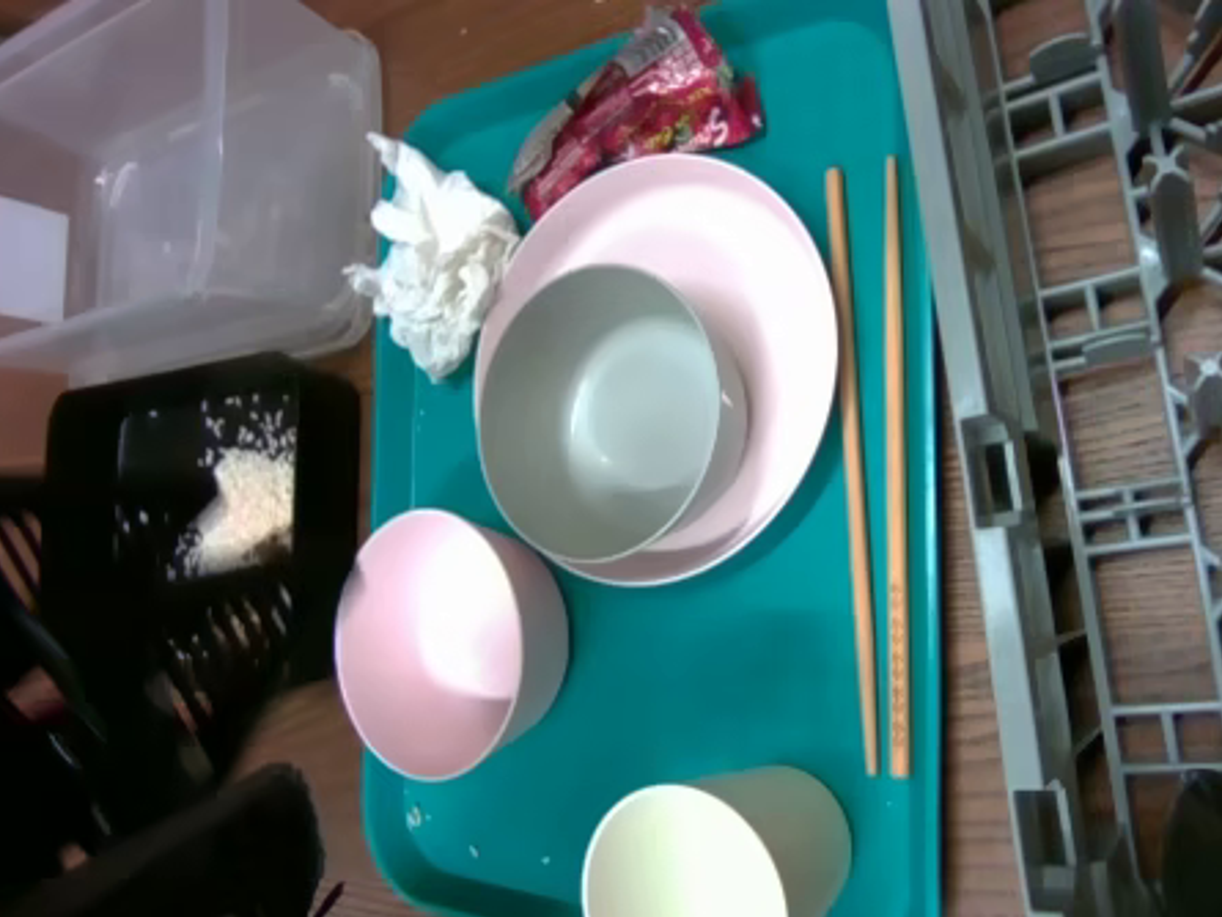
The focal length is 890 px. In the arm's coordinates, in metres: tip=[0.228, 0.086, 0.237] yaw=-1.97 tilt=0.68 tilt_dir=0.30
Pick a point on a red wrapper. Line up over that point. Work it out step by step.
Red wrapper: pixel (668, 100)
Spot straight below the gripper: (1007, 668)
Error right in the image ≈ -0.151 m
Error up in the image ≈ 0.221 m
Image right, in the arm's axes = (cos(yaw), sin(yaw)) = (cos(-1.97), sin(-1.97)) = (-0.389, -0.921)
Image up, in the arm's axes = (-sin(yaw), cos(yaw)) = (0.921, -0.389)
Move = error right × image right + error up × image up = -0.151 × (-0.389, -0.921) + 0.221 × (0.921, -0.389) = (0.262, 0.053) m
Target = tip + move = (0.228, 0.086) + (0.262, 0.053) = (0.490, 0.139) m
Distance to move = √(0.262² + 0.053²) = 0.267 m
Lined up already (within 0.02 m)? 0.267 ≥ 0.02, so no
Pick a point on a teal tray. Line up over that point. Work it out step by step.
Teal tray: pixel (709, 671)
Spot straight below the gripper: (1007, 668)
Error right in the image ≈ -0.143 m
Error up in the image ≈ -0.020 m
Image right, in the arm's axes = (cos(yaw), sin(yaw)) = (cos(-1.97), sin(-1.97)) = (-0.389, -0.921)
Image up, in the arm's axes = (-sin(yaw), cos(yaw)) = (0.921, -0.389)
Move = error right × image right + error up × image up = -0.143 × (-0.389, -0.921) + (-0.020) × (0.921, -0.389) = (0.037, 0.139) m
Target = tip + move = (0.228, 0.086) + (0.037, 0.139) = (0.265, 0.225) m
Distance to move = √(0.037² + 0.139²) = 0.144 m
Lined up already (within 0.02 m)? 0.144 ≥ 0.02, so no
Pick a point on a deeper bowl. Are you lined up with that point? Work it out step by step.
Deeper bowl: pixel (613, 413)
Spot straight below the gripper: (1007, 668)
Error right in the image ≈ -0.191 m
Error up in the image ≈ 0.092 m
Image right, in the arm's axes = (cos(yaw), sin(yaw)) = (cos(-1.97), sin(-1.97)) = (-0.389, -0.921)
Image up, in the arm's axes = (-sin(yaw), cos(yaw)) = (0.921, -0.389)
Move = error right × image right + error up × image up = -0.191 × (-0.389, -0.921) + 0.092 × (0.921, -0.389) = (0.159, 0.140) m
Target = tip + move = (0.228, 0.086) + (0.159, 0.140) = (0.387, 0.226) m
Distance to move = √(0.159² + 0.140²) = 0.212 m
Lined up (within 0.02 m)? 0.212 ≥ 0.02, so no
